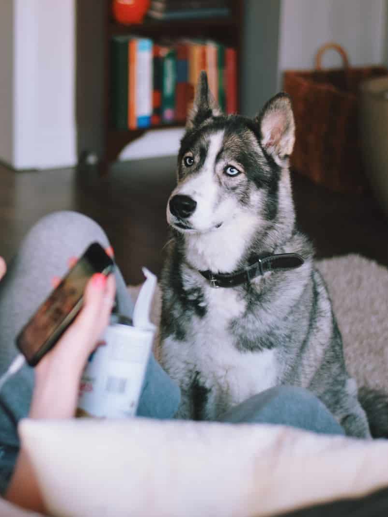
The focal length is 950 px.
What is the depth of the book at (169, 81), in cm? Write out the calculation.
Edge pixels: (169, 48), (167, 122)
Actual span ≈ 34.0 cm
Apparent span = √((169 − 167)² + (122 − 48)²) = 74 px
Distance = focal length × actual span / apparent span = 950 × 34.0 / 74 = 436.5 cm
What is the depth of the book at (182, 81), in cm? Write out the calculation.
Edge pixels: (183, 40), (184, 122)
Actual span ≈ 37.8 cm
Apparent span = √((184 − 183)² + (122 − 40)²) = 82 px
Distance = focal length × actual span / apparent span = 950 × 37.8 / 82 = 437.9 cm
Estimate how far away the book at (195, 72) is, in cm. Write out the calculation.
Edge pixels: (192, 41), (192, 97)
Actual span ≈ 25.6 cm
Apparent span = 97 − 41 = 56 px
Distance = focal length × actual span / apparent span = 950 × 25.6 / 56 = 434.3 cm
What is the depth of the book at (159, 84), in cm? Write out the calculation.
Edge pixels: (160, 45), (159, 125)
Actual span ≈ 36.5 cm
Apparent span = √((160 − 159)² + (125 − 45)²) = 80 px
Distance = focal length × actual span / apparent span = 950 × 36.5 / 80 = 433.4 cm
